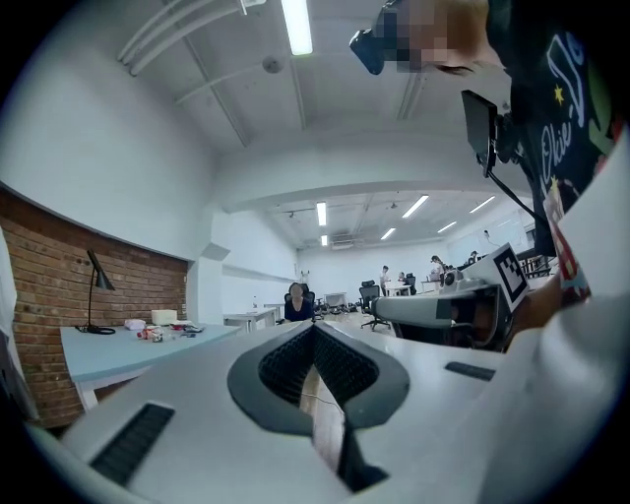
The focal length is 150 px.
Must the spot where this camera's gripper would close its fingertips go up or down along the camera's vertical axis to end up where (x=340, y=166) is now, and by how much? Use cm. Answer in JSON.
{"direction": "up", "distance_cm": 101.6}

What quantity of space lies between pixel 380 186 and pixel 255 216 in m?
2.578

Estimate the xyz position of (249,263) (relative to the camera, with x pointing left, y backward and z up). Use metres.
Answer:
(1.183, -2.646, -0.284)

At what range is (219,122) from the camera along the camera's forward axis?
1.372 m

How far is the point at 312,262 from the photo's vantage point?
18.321 feet

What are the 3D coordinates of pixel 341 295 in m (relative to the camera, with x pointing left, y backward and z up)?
(-1.082, -5.490, -1.831)

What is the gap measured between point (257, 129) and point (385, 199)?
126.82 inches

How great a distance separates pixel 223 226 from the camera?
170.5 cm

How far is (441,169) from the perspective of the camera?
1463mm

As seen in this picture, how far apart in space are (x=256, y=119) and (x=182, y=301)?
2490 millimetres

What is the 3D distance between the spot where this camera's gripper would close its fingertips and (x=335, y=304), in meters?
5.810

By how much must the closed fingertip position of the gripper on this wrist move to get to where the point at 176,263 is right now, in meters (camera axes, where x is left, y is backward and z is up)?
(1.463, -1.146, -0.109)

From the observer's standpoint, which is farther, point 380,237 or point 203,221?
point 380,237

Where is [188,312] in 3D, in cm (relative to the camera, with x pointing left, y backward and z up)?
(135.8, -126.8, -70.6)

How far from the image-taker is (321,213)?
3.552 m

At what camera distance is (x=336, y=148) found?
5.512 ft

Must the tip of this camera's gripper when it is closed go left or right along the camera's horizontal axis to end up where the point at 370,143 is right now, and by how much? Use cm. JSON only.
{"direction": "right", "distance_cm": 75.3}

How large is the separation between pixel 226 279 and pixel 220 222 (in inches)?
37.62

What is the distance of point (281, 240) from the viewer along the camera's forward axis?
472.0cm

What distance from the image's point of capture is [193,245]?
1406mm

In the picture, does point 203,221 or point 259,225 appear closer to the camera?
point 203,221

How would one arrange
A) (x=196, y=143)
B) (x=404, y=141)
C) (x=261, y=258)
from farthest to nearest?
(x=261, y=258)
(x=404, y=141)
(x=196, y=143)

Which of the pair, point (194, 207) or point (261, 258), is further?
point (261, 258)

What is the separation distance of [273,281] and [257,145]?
3.287 m

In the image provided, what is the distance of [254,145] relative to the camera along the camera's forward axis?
1862 millimetres

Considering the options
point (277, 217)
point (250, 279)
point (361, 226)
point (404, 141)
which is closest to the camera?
point (404, 141)

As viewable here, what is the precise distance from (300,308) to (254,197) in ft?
5.224
